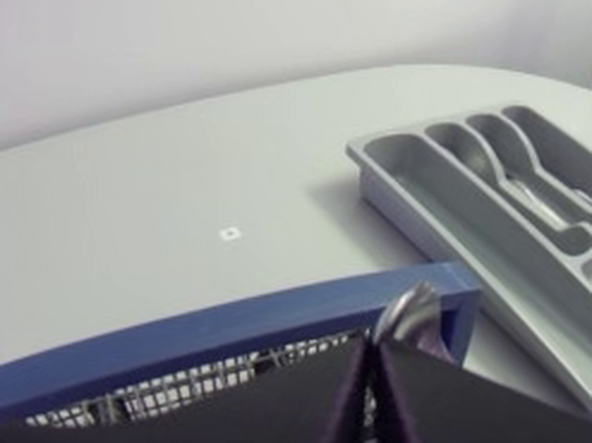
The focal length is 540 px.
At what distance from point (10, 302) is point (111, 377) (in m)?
0.349

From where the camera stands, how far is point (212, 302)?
1.481 feet

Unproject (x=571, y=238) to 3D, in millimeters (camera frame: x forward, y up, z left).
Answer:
(488, -18, -271)

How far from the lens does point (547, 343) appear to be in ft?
1.230

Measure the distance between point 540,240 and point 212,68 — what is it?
485 mm

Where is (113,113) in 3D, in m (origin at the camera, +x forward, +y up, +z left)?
(0.684, 0.140, 0.244)

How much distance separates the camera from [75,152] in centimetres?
61.1

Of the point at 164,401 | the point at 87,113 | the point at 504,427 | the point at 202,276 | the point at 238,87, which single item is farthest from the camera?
the point at 238,87

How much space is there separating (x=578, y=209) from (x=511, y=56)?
592mm

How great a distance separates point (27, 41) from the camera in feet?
1.848

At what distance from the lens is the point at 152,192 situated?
1.840 feet

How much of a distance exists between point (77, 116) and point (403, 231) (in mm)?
438

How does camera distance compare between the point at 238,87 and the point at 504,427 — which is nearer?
the point at 504,427

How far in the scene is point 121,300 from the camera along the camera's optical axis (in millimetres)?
446

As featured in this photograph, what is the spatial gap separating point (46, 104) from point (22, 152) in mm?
67

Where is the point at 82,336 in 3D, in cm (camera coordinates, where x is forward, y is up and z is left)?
(41.4, -9.3, 17.6)

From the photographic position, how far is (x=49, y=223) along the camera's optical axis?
1.685 feet

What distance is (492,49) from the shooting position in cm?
97.6

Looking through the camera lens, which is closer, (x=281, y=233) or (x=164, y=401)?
(x=164, y=401)

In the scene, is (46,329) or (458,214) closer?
(46,329)

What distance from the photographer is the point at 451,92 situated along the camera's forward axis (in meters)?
0.787

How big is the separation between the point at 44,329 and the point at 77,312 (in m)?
0.034

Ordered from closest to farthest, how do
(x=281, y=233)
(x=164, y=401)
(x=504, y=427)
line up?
(x=504, y=427) < (x=164, y=401) < (x=281, y=233)
